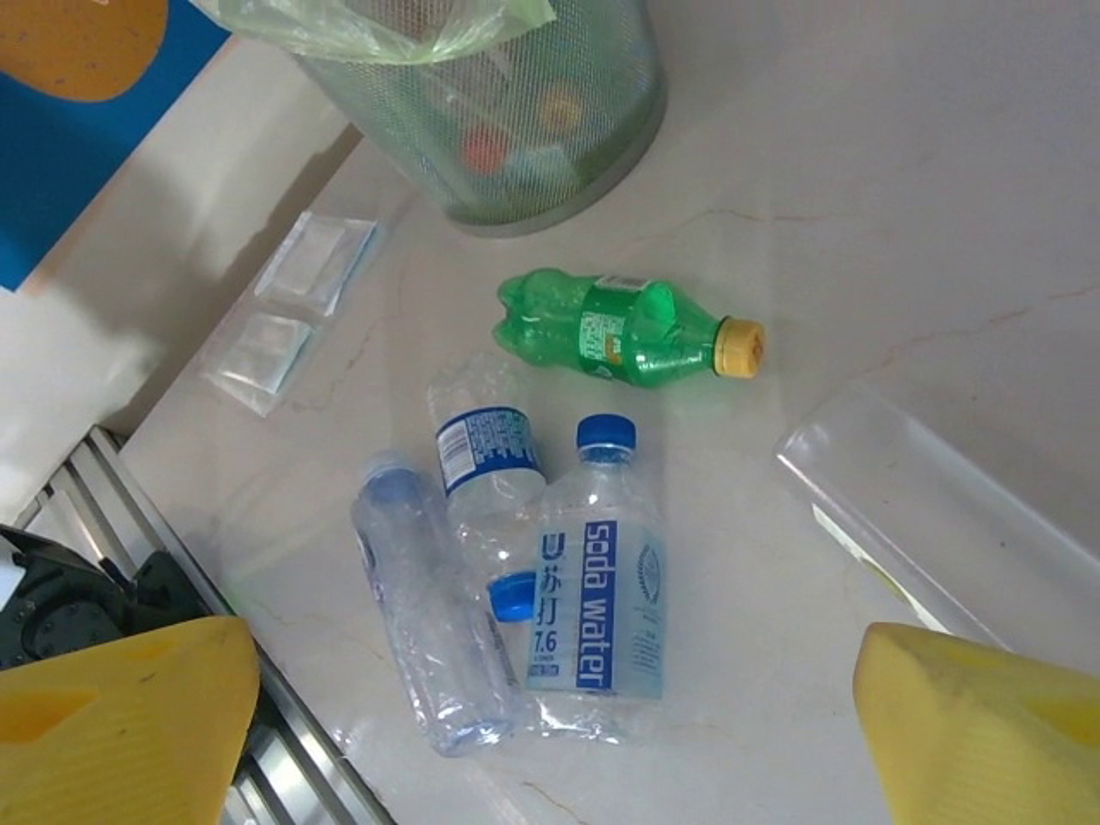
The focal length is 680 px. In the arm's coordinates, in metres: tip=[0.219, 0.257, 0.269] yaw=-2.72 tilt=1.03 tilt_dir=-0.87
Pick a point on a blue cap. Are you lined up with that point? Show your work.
Blue cap: pixel (509, 592)
Spot straight below the gripper: (793, 742)
Gap right in the picture ≈ -0.124 m
Gap up in the picture ≈ 0.070 m
Picture right, in the arm's axes = (cos(yaw), sin(yaw)) = (cos(-2.72), sin(-2.72)) = (-0.912, -0.409)
Picture up, in the arm's axes = (-sin(yaw), cos(yaw)) = (0.409, -0.912)
Move = gap right × picture right + gap up × picture up = -0.124 × (-0.912, -0.409) + 0.070 × (0.409, -0.912) = (0.142, -0.013) m
New position = tip + move = (0.219, 0.257) + (0.142, -0.013) = (0.361, 0.244) m
Distance to move = √(0.142² + (-0.013)²) = 0.143 m
Lined up (within 0.02 m)? 0.143 ≥ 0.02, so no
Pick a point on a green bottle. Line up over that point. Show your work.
Green bottle: pixel (631, 330)
Spot straight below the gripper: (793, 742)
Gap right in the picture ≈ -0.045 m
Gap up in the picture ≈ 0.196 m
Picture right, in the arm's axes = (cos(yaw), sin(yaw)) = (cos(-2.72), sin(-2.72)) = (-0.912, -0.409)
Picture up, in the arm's axes = (-sin(yaw), cos(yaw)) = (0.409, -0.912)
Move = gap right × picture right + gap up × picture up = -0.045 × (-0.912, -0.409) + 0.196 × (0.409, -0.912) = (0.121, -0.160) m
New position = tip + move = (0.219, 0.257) + (0.121, -0.160) = (0.340, 0.097) m
Distance to move = √(0.121² + (-0.160)²) = 0.201 m
Lined up before moving (within 0.02 m)? 0.201 ≥ 0.02, so no
